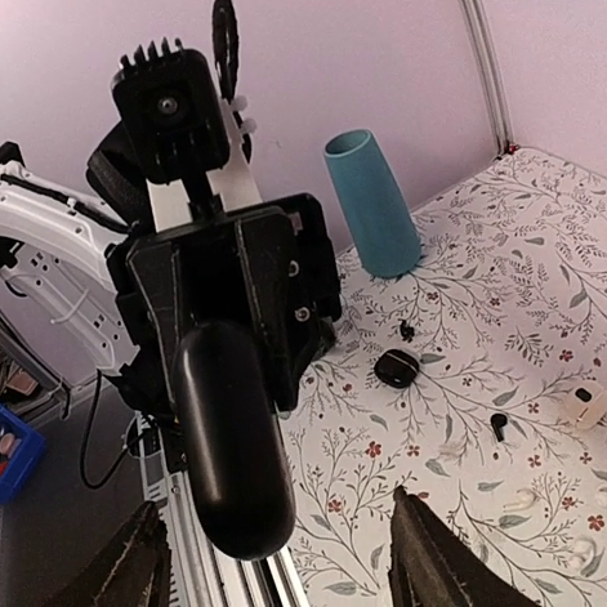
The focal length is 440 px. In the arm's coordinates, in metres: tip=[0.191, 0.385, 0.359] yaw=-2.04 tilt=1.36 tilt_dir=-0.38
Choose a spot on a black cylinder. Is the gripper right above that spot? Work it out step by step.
Black cylinder: at (237, 465)
Going straight down, the gripper lands at: (283, 524)
Offset right in the image ≈ -0.006 m
Offset up in the image ≈ 0.012 m
Image right, in the arm's axes = (cos(yaw), sin(yaw)) = (cos(-2.04), sin(-2.04)) = (-0.452, -0.892)
Image up, in the arm's axes = (-sin(yaw), cos(yaw)) = (0.892, -0.452)
Move = offset right · image right + offset up · image up = -0.006 · (-0.452, -0.892) + 0.012 · (0.892, -0.452) = (0.013, 0.000) m
New position = tip + move = (0.191, 0.385) + (0.013, 0.000) = (0.204, 0.385) m
Distance to move = √(0.013² + 0.000²) = 0.013 m
Lined up (within 0.02 m)? 0.013 < 0.02, so yes
